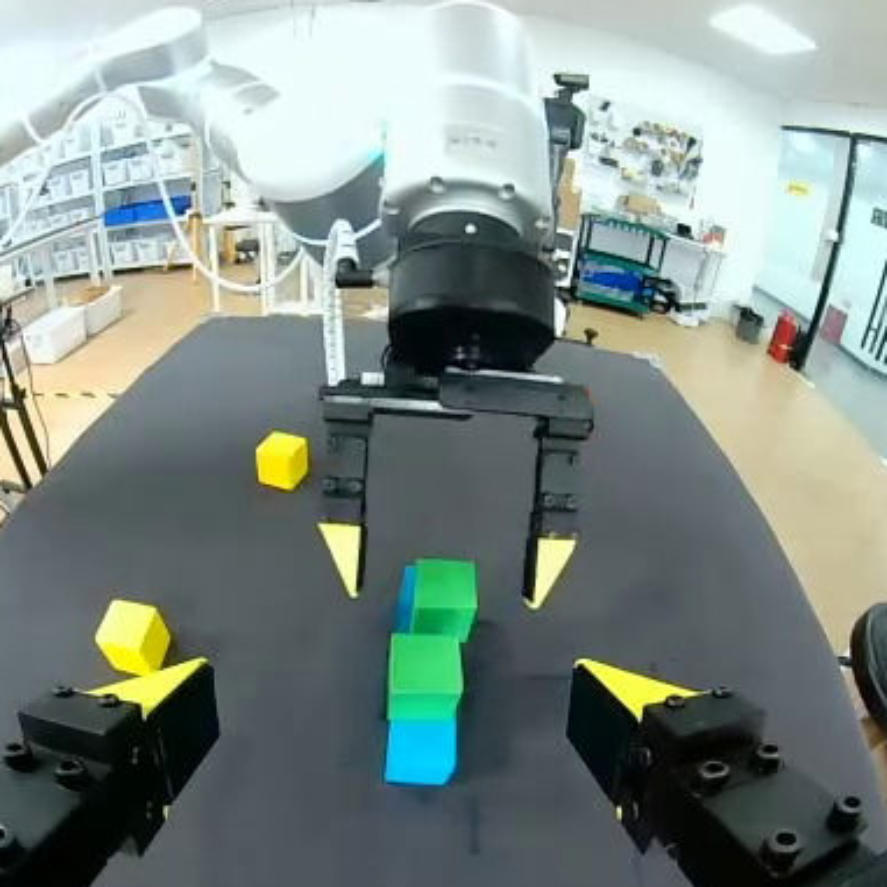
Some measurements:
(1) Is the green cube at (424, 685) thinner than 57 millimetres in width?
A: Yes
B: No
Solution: A: Yes
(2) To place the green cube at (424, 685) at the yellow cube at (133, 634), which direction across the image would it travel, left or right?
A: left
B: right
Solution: A: left
